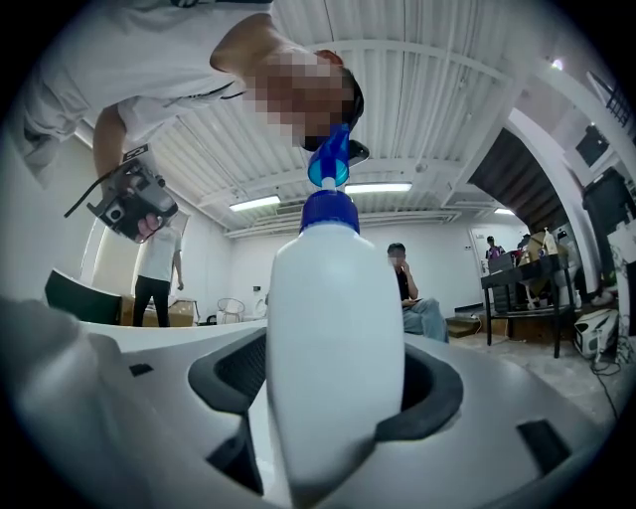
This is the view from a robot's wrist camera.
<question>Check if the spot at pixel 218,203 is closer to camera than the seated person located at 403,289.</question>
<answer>no</answer>
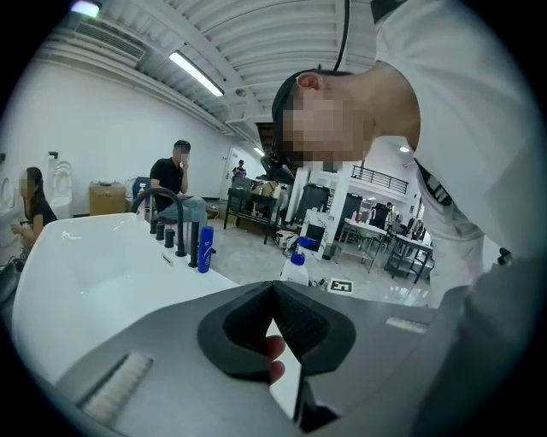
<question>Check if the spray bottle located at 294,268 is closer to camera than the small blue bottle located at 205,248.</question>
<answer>yes</answer>
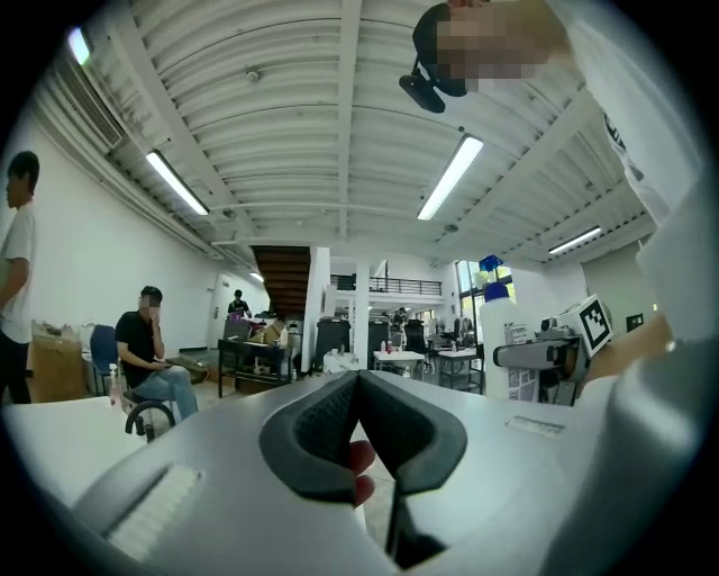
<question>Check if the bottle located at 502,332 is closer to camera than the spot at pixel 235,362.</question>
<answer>yes</answer>
